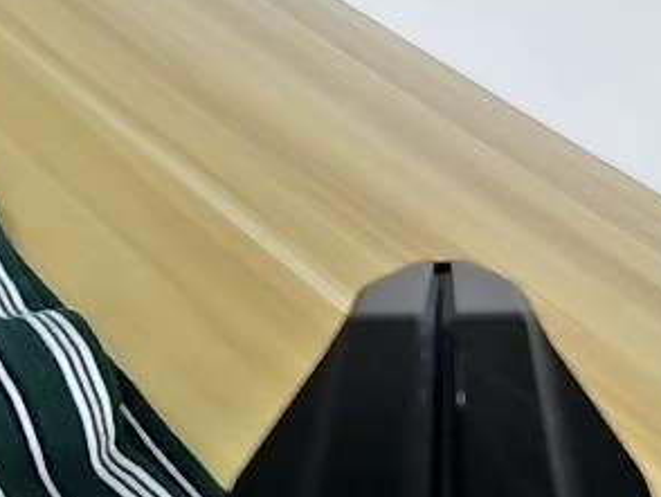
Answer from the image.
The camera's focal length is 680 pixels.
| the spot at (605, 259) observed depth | 464 millimeters |
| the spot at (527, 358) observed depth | 70 millimeters |
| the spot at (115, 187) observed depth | 319 millimeters |
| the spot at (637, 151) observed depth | 604 millimeters |
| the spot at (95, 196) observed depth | 308 millimeters |
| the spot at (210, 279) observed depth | 294 millimeters |
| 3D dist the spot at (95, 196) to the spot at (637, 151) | 489 millimeters |
